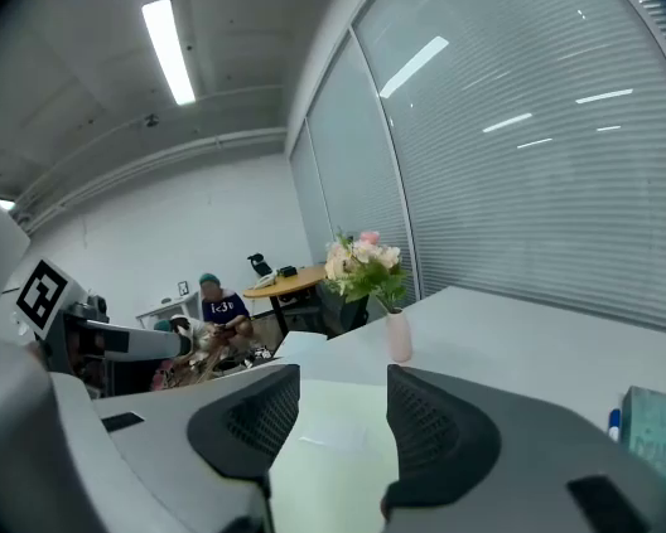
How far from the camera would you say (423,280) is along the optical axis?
99.7 centimetres

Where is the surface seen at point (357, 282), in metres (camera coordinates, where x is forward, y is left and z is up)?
(0.373, -0.048, -0.032)

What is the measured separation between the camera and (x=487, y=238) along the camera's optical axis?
2.025ft

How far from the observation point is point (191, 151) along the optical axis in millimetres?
2293

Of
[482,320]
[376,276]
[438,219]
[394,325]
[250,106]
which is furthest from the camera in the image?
[250,106]

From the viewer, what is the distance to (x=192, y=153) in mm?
2329

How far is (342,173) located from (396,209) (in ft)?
2.349

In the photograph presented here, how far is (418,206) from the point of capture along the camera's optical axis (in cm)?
90.6

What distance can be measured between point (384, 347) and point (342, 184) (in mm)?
1420

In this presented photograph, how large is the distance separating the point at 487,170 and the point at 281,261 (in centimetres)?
303.4

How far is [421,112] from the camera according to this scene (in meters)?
0.702

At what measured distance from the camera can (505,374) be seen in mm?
278

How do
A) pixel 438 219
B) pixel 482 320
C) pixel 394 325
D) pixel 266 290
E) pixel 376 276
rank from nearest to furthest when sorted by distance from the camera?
pixel 376 276 < pixel 394 325 < pixel 482 320 < pixel 438 219 < pixel 266 290

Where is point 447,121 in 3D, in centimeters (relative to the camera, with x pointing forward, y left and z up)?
(61.6, -46.4, 60.4)

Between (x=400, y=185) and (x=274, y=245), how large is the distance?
8.459ft

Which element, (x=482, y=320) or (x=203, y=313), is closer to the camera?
(x=482, y=320)

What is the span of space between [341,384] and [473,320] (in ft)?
1.460

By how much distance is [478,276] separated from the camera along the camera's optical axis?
684mm

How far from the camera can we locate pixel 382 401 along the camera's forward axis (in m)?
0.329

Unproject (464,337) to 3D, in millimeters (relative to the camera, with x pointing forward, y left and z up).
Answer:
(444, -363, -192)

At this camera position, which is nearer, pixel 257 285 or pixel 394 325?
pixel 394 325

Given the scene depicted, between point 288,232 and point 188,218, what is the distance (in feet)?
5.627

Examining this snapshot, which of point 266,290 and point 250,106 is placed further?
point 250,106
